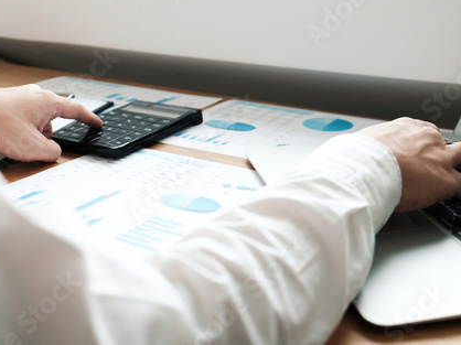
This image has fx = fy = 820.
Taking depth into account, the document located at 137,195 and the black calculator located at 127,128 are 161 mm apart.
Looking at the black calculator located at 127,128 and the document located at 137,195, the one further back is the black calculator.
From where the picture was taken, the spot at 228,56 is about 1135 mm away.
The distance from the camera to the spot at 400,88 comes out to 1017 mm.
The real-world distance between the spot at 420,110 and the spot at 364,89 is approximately 76 mm.
